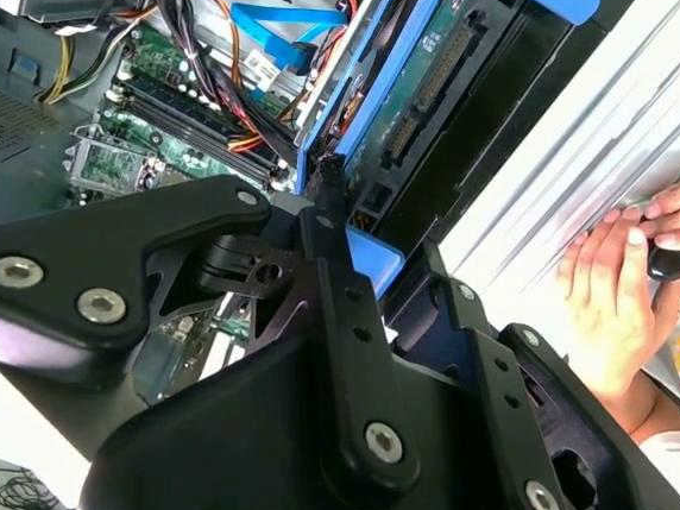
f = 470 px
How far does the camera sit from point (x=172, y=196)? Report lengths in cm.
about 9.4 centimeters
Could you estimate how far point (x=524, y=308) is from the camera? Report lengths in cm.
about 50.7 centimeters
At what distance from the camera does point (x=440, y=176) appear? Report lengths in cm.
about 13.6 centimeters
whats closer to the camera point (x=436, y=464) or point (x=556, y=149)
point (x=436, y=464)
Tell me the distance between the camera and point (x=332, y=461). Report lengths in cm.
about 6.2 centimeters
